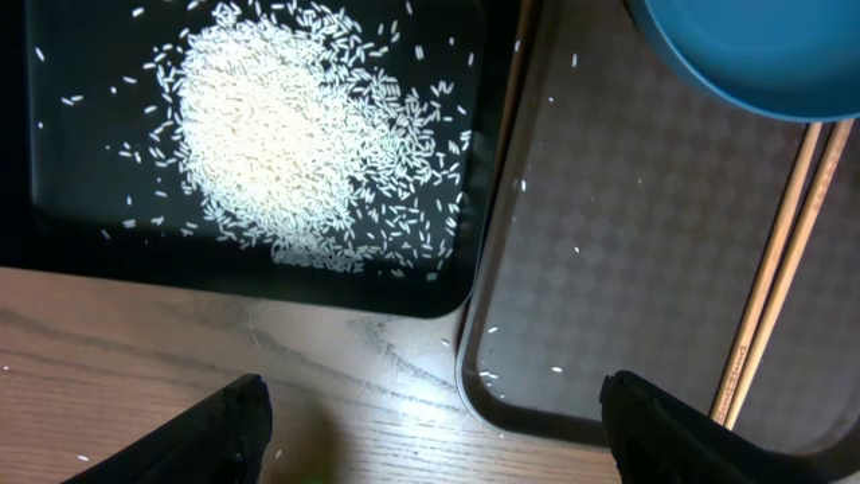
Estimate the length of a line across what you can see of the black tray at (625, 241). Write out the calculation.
Actual size ~ 17.2 cm
Edges: (496, 200), (756, 263)
Size in the image = sqrt((756 - 496)**2 + (263 - 200)**2) = 268 px
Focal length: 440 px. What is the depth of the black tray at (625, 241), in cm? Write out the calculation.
Distance from the camera = focal length * actual size / size in the image = 440 * 17.2 / 268 = 28.2 cm
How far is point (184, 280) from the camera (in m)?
0.23
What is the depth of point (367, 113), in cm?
24.8
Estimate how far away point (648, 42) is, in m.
0.24
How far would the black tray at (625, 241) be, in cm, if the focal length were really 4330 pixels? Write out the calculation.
Distance from the camera = focal length * actual size / size in the image = 4330 * 17.2 / 268 = 277.9 cm
